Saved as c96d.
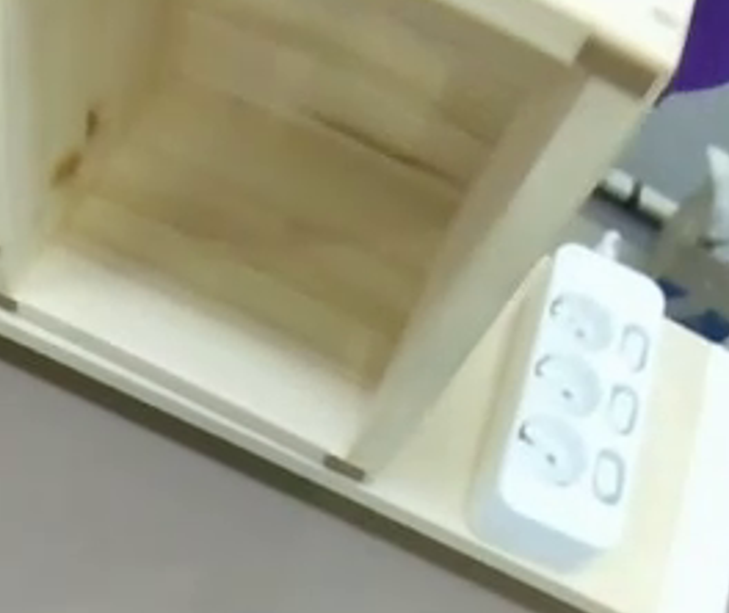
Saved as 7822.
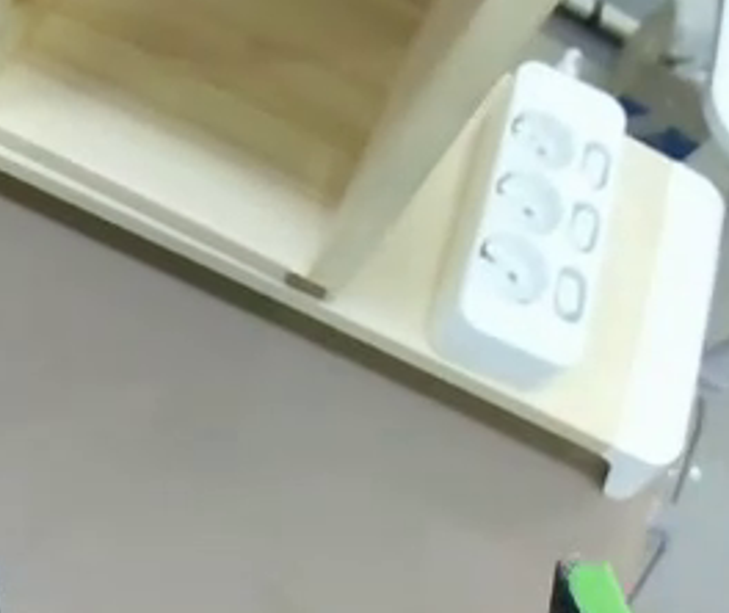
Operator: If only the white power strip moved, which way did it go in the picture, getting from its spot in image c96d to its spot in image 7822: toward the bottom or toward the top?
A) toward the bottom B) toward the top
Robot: B
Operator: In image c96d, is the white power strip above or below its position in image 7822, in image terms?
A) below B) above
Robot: A
